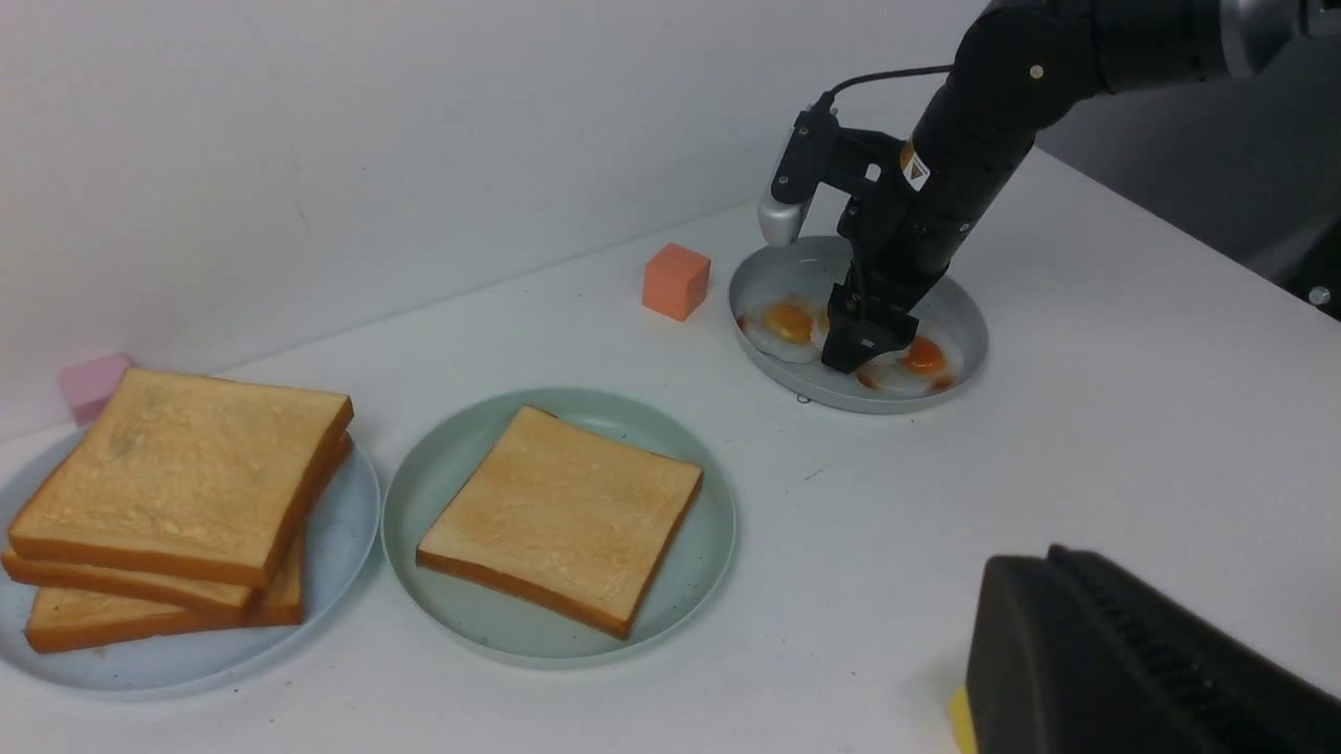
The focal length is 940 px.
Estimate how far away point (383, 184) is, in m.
0.579
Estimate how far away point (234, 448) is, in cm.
49.2
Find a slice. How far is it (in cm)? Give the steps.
Location: (556, 527)
Endpoints: (467, 482), (663, 554)
Span in the image = √((663 - 467)² + (554 - 482)²) = 209 px
Actual span ≈ 11.4 cm
Distance = focal length × actual span / span in the image = 940 × 11.4 / 209 = 51.3 cm
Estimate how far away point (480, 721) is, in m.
0.437
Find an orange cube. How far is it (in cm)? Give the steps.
Location: (677, 268)
Endpoints: (662, 314), (688, 249)
Span in the image = √((688 - 662)² + (314 - 249)²) = 70 px
Actual span ≈ 4.9 cm
Distance = focal length × actual span / span in the image = 940 × 4.9 / 70 = 65.8 cm
